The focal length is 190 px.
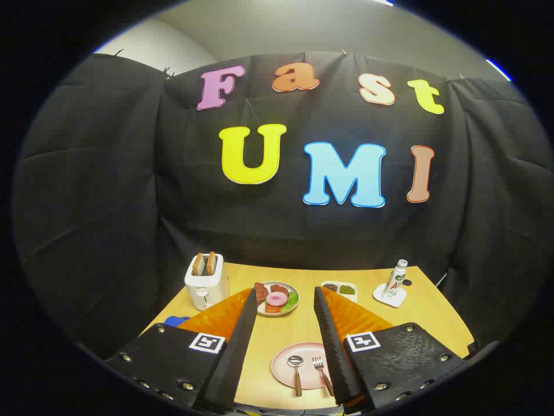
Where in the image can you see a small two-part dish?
(339,288)

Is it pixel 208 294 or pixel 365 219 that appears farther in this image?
pixel 365 219

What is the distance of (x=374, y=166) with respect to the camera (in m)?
0.716

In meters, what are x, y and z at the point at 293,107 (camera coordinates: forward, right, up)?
(0.703, 0.063, 0.492)

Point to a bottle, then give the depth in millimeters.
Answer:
(395, 278), 575 millimeters

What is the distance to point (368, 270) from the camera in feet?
2.795

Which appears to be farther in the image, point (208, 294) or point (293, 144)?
point (293, 144)

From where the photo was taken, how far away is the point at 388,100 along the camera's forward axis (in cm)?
61.8

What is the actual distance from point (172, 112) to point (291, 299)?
1148 millimetres

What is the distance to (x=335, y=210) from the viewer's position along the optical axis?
31.30 inches

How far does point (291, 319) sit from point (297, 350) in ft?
0.517

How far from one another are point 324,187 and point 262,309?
596mm

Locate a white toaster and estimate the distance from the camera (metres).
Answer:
[206,283], 0.501 metres

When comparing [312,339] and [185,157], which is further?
[185,157]

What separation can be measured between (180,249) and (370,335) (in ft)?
3.586

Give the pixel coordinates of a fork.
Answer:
(319, 366)

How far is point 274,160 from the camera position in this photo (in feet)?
2.530

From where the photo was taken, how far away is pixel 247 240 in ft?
2.907

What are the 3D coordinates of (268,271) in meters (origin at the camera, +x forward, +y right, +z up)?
(0.862, -0.043, -0.347)

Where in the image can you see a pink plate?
[283,372]

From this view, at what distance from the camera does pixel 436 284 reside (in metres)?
0.789

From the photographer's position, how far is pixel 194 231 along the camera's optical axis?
0.914 meters
